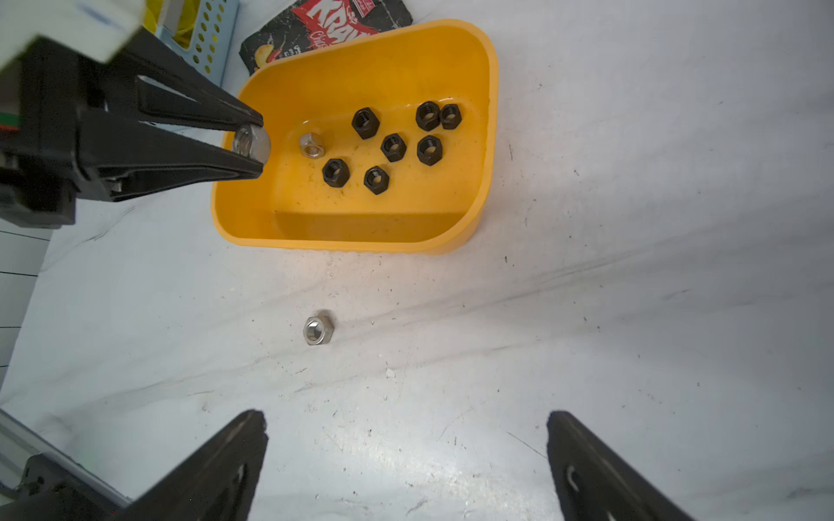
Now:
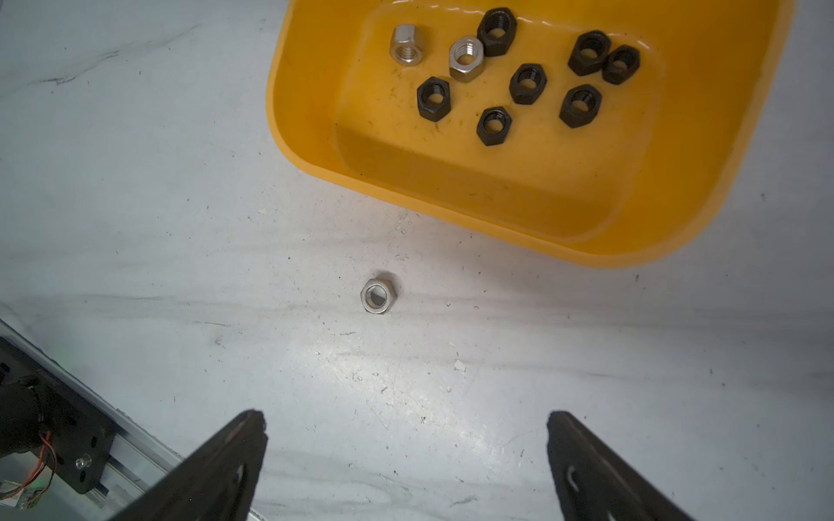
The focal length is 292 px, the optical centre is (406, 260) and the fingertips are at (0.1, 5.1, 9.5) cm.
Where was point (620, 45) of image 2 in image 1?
[445, 105]
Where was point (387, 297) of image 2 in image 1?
[323, 329]
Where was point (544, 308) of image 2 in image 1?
[443, 303]
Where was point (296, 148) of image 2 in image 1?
[234, 232]
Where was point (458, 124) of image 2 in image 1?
[356, 186]
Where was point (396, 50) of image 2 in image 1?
[305, 150]
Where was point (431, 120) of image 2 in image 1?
[336, 187]
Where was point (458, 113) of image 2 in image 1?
[354, 179]
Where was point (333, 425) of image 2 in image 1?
[298, 460]
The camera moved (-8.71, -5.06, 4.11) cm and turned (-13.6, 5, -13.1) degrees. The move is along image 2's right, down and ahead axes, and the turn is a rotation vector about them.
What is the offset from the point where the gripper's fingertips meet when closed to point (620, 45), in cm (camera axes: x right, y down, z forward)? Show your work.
Match in image 1: (445, 105)
Lens distortion: small
Corrected for the turn = (445, 105) rotated by (13.6, -5, 13.1) degrees = (472, 18)
Shift in x = 472 - 620 = -148 px
Pixels from centre = 472 - 406 = 66 px
Depth = (focal length · move right - pixels from centre · move ahead) / shift = (292 · (-8.71) - 66 · 4.11) / (-148) = (-2543.32 - 271.26) / (-148) = -2814.58 / (-148) = 19.0 cm
Right of the camera ≈ 14.0 cm
Down from the camera ≈ -13.1 cm
From the fingertips = (right, down, depth) - fingertips = (14.0, -13.1, 19.0) - (0.1, 5.1, 9.5) = (13.9, -18.2, 9.5) cm
Would the fingertips close on that exact spot? no
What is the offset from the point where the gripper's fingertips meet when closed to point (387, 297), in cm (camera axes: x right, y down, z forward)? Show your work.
Match in image 1: (323, 329)
Lens distortion: small
Corrected for the turn = (323, 329) rotated by (13.6, -5, 13.1) degrees = (291, 236)
Shift in x = 291 - 387 = -96 px
Pixels from centre = 291 - 406 = -115 px
Depth = (focal length · move right - pixels from centre · move ahead) / shift = (292 · (-8.71) - (-115) · 4.11) / (-96) = (-2543.32 - (-472.65)) / (-96) = -2070.67 / (-96) = 21.6 cm
Right of the camera = (x - centre x) · depth / focal length = (387 - 406) · 21.6 / 292 = -1.4 cm
Down from the camera = (y - centre y) · depth / focal length = (297 - 260) · 21.6 / 292 = 2.7 cm
From the fingertips = (right, down, depth) - fingertips = (-1.4, 2.7, 21.6) - (0.1, 5.1, 9.5) = (-1.5, -2.4, 12.1) cm
Would the fingertips close on that exact spot? no
